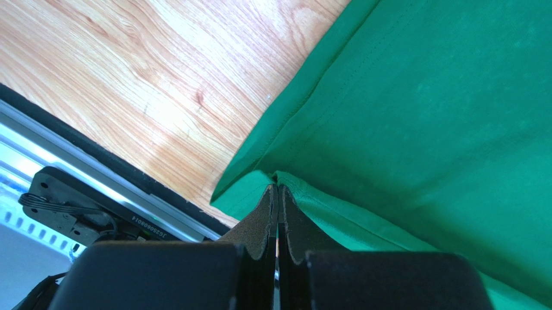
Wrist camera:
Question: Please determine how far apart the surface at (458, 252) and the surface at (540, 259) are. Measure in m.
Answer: about 0.064 m

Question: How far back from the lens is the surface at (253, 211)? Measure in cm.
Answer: about 10.5 cm

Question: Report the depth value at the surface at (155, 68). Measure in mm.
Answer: about 178 mm

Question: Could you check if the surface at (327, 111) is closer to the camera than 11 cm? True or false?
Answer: false

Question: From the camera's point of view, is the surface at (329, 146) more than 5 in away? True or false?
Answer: true

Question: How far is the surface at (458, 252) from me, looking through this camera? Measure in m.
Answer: about 0.228 m

